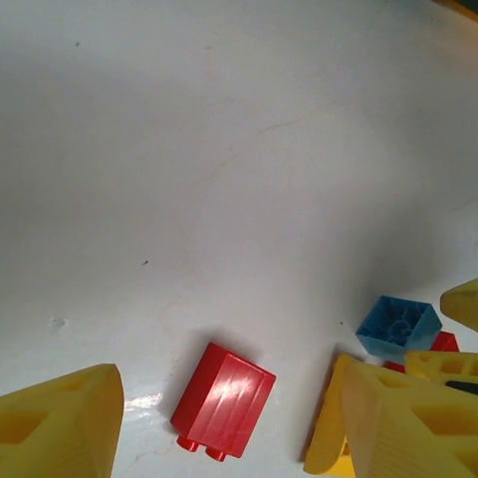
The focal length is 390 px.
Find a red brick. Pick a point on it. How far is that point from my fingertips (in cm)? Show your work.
Where the fingertips would meet: at (231, 384), depth: about 9.4 cm
Red brick: at (222, 400), depth: about 16.3 cm
Forward = object depth - fingertip depth = 16.3 - 9.4 = 6.9 cm
Right of the fingertips: about -0.2 cm
Down from the fingertips: about 3.3 cm
Straight-line distance = sqrt(forward^2 + right^2 + down^2) = sqrt(6.9^2 + (-0.2)^2 + 3.3^2) = 7.7 cm
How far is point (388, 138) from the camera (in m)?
0.240
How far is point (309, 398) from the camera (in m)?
0.209
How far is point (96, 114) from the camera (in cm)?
14.8
